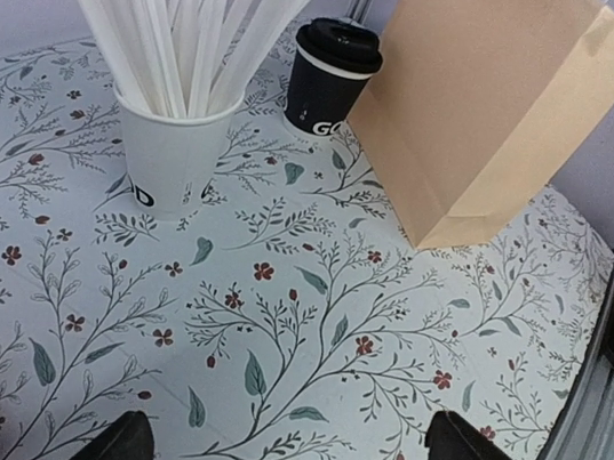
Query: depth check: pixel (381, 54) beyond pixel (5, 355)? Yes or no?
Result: Yes.
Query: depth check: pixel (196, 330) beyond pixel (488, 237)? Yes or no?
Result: No.
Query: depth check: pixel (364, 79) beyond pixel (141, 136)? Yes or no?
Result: Yes.
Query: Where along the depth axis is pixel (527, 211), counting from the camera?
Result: Roughly 489 mm.
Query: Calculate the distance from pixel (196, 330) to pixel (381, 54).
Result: Roughly 312 mm.
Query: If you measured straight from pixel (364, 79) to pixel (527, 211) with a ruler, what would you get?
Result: Roughly 311 mm.
